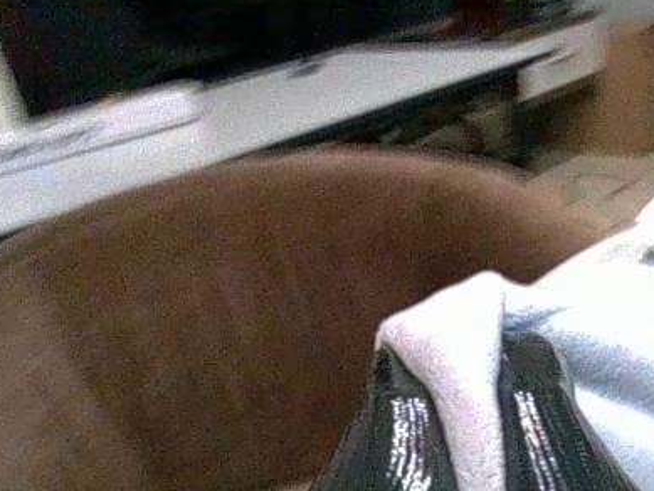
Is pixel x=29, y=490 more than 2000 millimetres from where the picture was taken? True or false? False
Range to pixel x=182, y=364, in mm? 777 millimetres
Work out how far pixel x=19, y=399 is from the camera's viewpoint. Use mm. 715 millimetres
